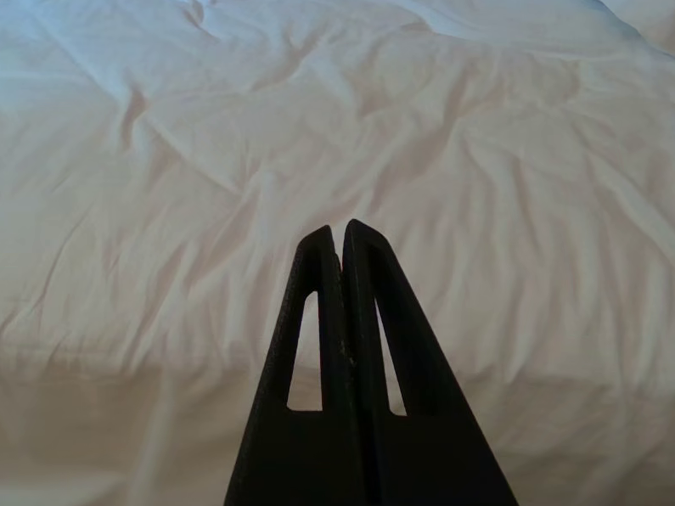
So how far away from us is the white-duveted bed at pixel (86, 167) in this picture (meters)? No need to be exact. ~0.46 m.
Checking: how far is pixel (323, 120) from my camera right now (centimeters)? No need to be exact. ~52 cm.
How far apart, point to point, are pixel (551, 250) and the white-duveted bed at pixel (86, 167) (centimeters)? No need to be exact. ~38 cm.
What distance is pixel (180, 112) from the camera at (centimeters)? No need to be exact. ~53 cm.
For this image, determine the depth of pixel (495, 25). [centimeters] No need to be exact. ~71 cm.
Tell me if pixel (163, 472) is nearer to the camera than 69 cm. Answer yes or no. Yes.
